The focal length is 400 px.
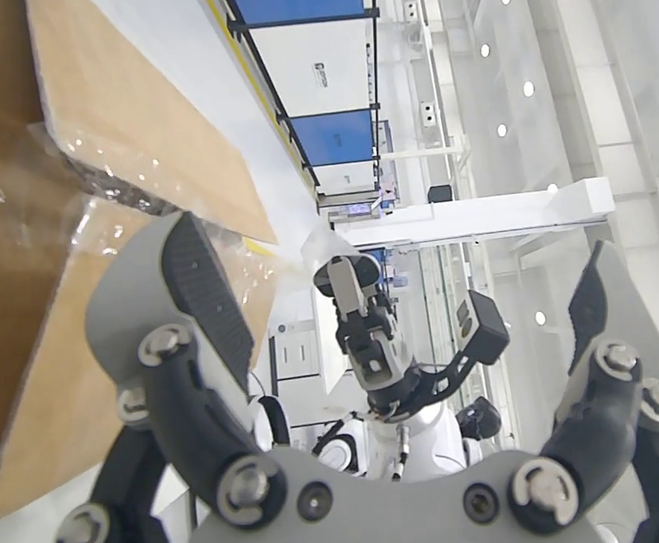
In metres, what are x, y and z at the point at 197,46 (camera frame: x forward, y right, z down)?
(2.367, -0.806, -1.356)

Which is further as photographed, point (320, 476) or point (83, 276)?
point (83, 276)

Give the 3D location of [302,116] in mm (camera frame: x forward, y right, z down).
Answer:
(4315, -306, -1714)

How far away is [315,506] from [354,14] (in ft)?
11.201

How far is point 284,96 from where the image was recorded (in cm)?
388.6

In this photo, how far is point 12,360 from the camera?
0.169 m

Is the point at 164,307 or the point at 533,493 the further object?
the point at 164,307

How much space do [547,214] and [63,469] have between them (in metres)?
7.446

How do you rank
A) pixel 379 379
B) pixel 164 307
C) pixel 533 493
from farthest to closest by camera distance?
pixel 379 379 → pixel 164 307 → pixel 533 493

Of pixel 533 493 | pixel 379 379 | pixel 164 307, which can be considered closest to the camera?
pixel 533 493

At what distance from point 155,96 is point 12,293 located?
17.6 centimetres

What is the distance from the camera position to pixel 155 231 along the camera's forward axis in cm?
9.8

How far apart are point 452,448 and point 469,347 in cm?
13.6

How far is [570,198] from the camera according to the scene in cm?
622.0

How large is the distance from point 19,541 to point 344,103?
4.211 metres

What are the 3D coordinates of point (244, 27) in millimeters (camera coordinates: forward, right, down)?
(2912, -666, -1847)

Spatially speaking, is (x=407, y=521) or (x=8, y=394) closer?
(x=407, y=521)

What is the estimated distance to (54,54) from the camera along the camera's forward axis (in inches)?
7.31

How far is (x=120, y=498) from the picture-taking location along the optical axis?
3.15 inches

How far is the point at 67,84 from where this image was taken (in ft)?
0.621

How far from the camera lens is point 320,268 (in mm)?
362

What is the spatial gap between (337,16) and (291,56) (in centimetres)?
58.8

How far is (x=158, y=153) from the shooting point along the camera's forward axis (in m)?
0.273
